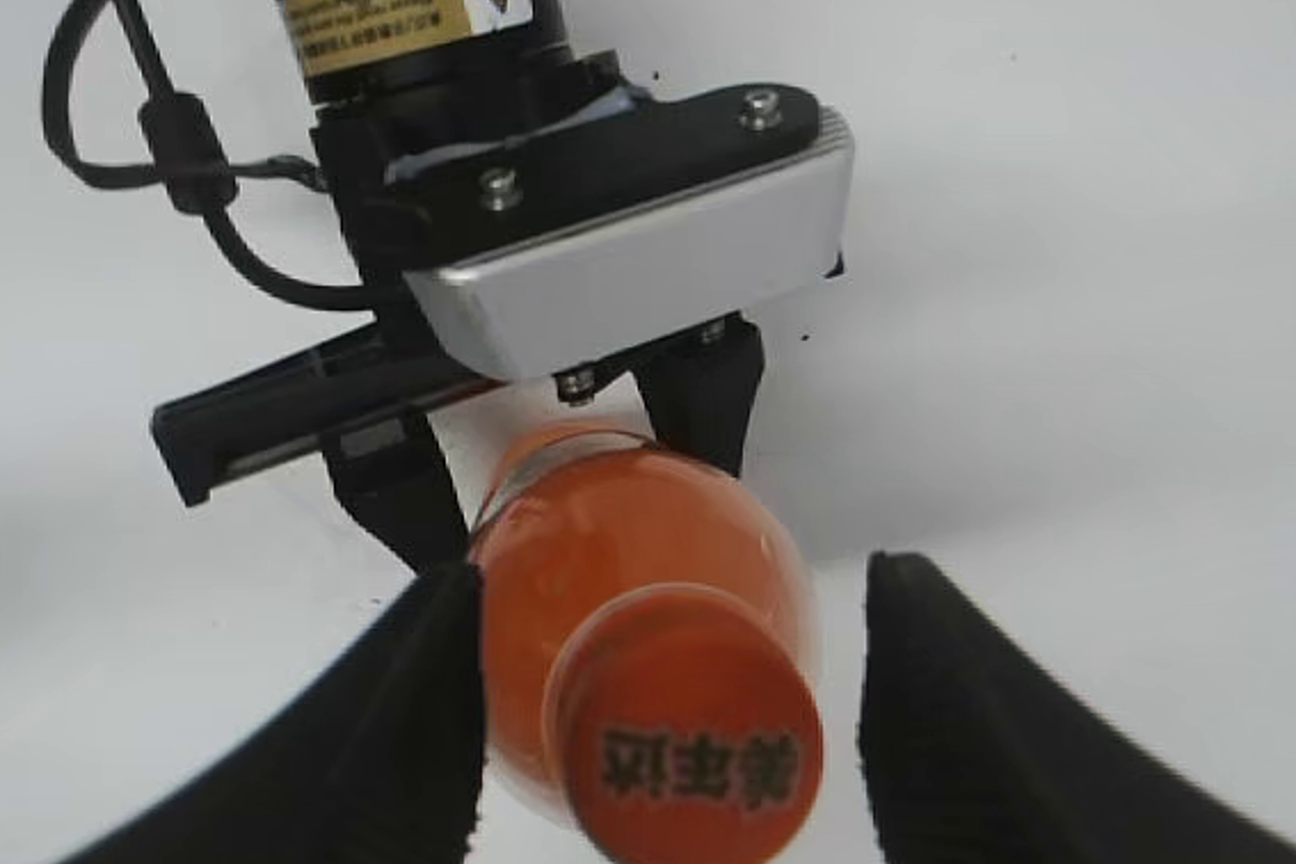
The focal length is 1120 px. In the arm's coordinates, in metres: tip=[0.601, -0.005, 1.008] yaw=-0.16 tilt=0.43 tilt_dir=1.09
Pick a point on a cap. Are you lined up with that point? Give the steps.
Cap: pixel (684, 746)
Going straight down, the gripper lands at: (682, 646)
Gap right in the image ≈ -0.001 m
Gap up in the image ≈ -0.009 m
Image right, in the arm's axes = (cos(yaw), sin(yaw)) = (cos(-0.16), sin(-0.16)) = (0.987, -0.159)
Image up, in the arm's axes = (-sin(yaw), cos(yaw)) = (0.159, 0.987)
Move = gap right × image right + gap up × image up = -0.001 × (0.987, -0.159) + (-0.009) × (0.159, 0.987) = (-0.002, -0.009) m
Target = tip + move = (0.601, -0.005) + (-0.002, -0.009) = (0.599, -0.014) m
Length of the move = √((-0.002)² + (-0.009)²) = 0.009 m
Lined up (within 0.02 m)? 0.009 < 0.02, so yes
